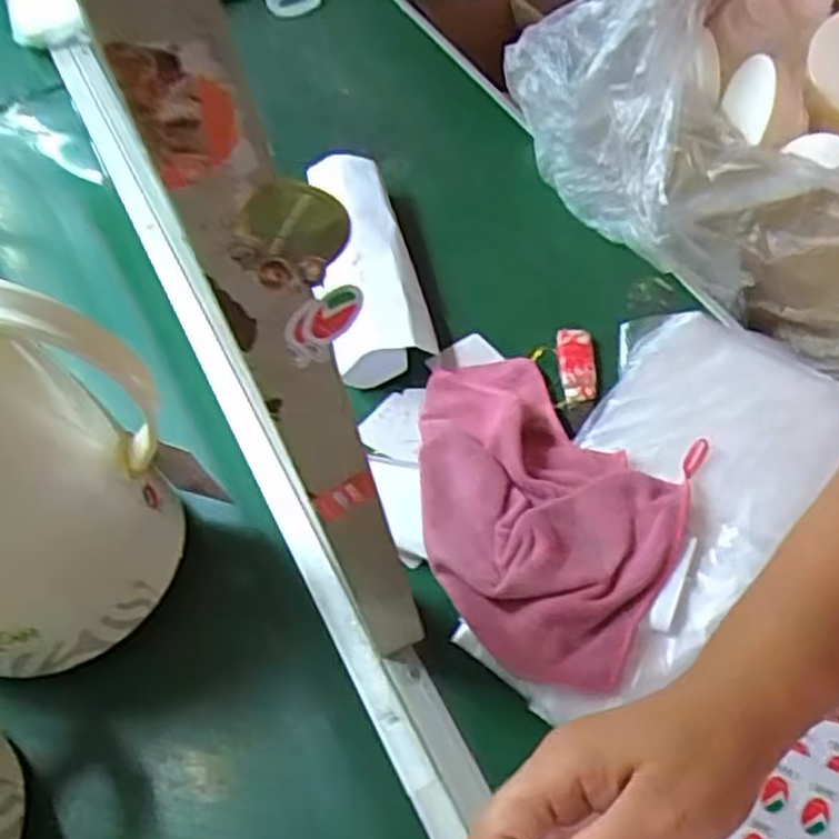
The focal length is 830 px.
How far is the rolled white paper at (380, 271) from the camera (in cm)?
66.8
